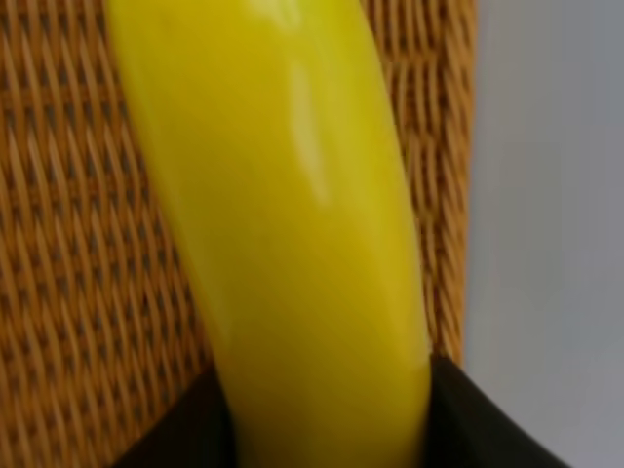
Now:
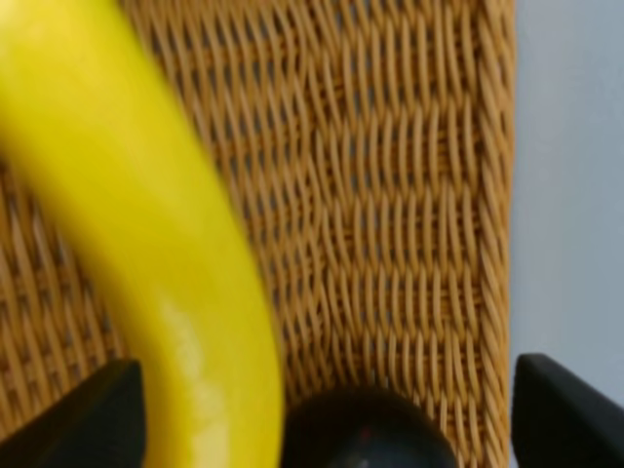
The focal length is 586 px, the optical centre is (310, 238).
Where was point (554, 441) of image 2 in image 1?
on the gripper
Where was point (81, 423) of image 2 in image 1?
on the gripper
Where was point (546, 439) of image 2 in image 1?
on the gripper
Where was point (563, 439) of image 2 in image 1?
on the gripper
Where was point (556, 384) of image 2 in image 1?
on the gripper
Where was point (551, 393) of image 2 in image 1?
on the gripper
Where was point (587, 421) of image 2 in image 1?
on the gripper
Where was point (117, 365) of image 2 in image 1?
on the gripper
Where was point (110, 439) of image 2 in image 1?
on the gripper
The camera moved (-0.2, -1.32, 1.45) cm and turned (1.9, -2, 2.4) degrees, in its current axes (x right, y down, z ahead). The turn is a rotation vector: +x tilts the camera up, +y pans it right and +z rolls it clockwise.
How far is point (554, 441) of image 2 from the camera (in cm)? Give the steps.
Same point in image 1: it moves with the camera, so can't triangulate
Depth ≈ 10.3 cm
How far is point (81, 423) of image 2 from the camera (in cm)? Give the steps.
Same point in image 1: it moves with the camera, so can't triangulate
Depth ≈ 8.9 cm
